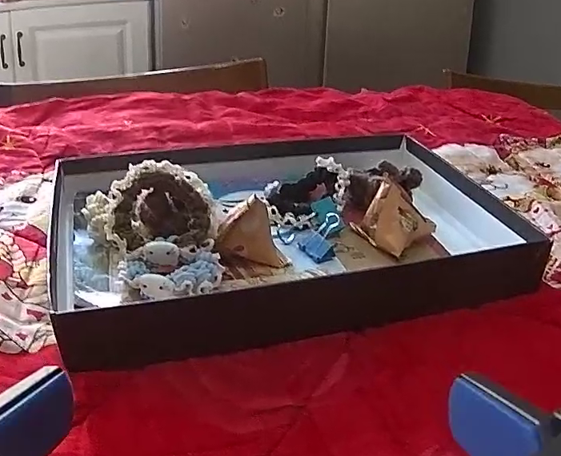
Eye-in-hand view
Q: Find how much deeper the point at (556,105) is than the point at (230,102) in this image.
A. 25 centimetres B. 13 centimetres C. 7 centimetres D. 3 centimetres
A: A
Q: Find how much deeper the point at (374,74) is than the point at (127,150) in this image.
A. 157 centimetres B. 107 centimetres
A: B
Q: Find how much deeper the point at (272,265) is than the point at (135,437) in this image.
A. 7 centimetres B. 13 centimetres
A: B
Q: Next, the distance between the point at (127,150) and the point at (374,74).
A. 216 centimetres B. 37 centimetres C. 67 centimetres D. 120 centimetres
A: D
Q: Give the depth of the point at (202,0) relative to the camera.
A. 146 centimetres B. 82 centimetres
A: A
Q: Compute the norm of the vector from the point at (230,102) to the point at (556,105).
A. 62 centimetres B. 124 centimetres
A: A
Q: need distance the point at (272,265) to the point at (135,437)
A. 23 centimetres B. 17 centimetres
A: B
